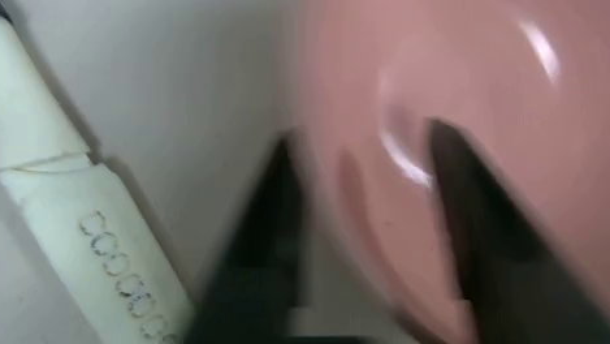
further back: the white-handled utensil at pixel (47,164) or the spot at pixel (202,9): the spot at pixel (202,9)
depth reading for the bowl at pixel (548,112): 14.8 cm
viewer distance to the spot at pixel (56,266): 13.5 cm
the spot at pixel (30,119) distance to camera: 13.6 cm
